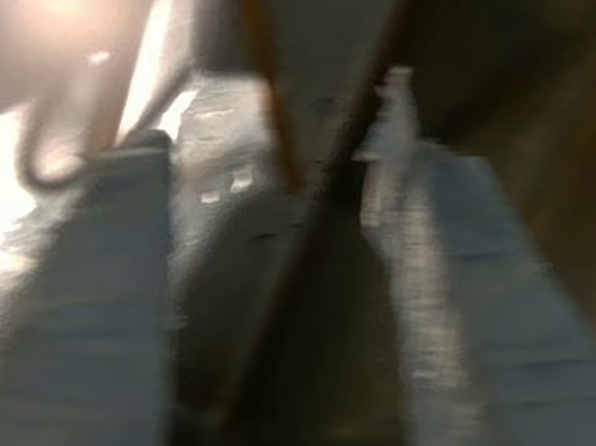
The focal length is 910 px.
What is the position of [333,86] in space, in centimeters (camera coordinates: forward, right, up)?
(34.4, 1.2, 5.1)

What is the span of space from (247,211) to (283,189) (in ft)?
0.05

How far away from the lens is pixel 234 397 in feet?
1.19

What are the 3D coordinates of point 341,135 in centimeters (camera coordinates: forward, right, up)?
(34.7, 1.5, 3.3)

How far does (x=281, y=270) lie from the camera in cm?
35.7

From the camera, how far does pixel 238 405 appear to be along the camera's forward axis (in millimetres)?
358

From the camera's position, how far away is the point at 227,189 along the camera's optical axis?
0.35 m

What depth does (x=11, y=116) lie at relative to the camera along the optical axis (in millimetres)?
331

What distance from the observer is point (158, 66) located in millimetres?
334

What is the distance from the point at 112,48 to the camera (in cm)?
32.9

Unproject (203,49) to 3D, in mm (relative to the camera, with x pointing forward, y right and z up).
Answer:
(335, -36, 64)

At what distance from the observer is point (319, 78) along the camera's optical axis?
343 millimetres

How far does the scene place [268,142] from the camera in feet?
1.14
